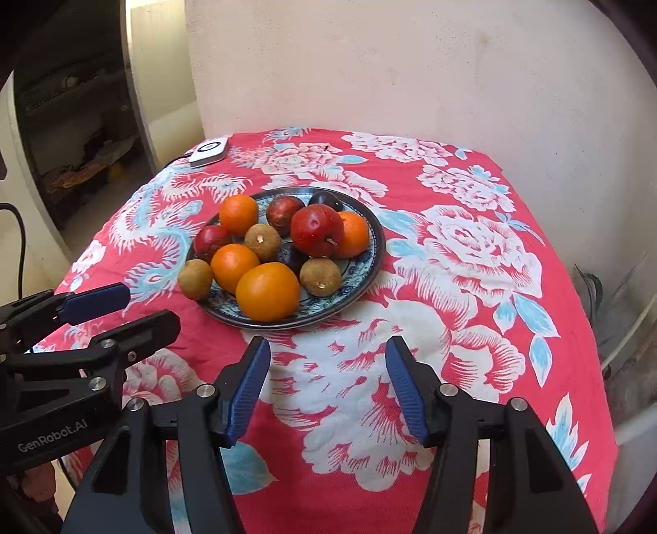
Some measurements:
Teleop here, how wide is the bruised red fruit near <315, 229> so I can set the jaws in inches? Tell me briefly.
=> Somewhere near 1.2 in.
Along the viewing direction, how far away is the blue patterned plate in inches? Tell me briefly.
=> 6.5 in.
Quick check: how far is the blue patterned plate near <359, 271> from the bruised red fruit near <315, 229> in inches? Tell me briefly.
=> It's about 1.8 in.
